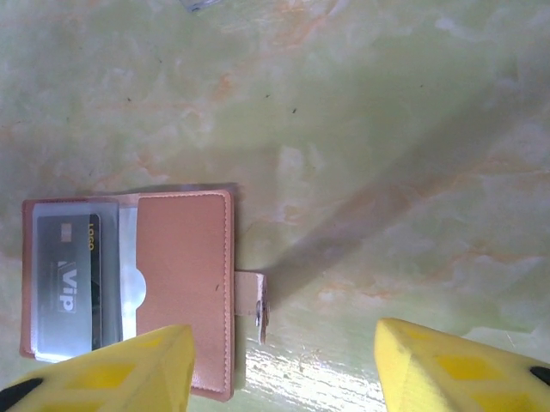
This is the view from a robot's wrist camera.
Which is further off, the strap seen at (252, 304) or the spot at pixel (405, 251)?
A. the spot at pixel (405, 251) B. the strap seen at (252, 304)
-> B. the strap seen at (252, 304)
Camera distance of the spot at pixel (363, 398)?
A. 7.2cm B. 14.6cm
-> B. 14.6cm
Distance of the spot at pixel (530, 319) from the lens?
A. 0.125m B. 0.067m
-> A. 0.125m
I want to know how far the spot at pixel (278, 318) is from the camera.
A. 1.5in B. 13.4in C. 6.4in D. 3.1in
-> C. 6.4in
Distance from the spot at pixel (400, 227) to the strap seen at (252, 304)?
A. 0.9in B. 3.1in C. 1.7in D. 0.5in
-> B. 3.1in
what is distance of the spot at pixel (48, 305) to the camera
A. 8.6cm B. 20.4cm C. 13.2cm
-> B. 20.4cm
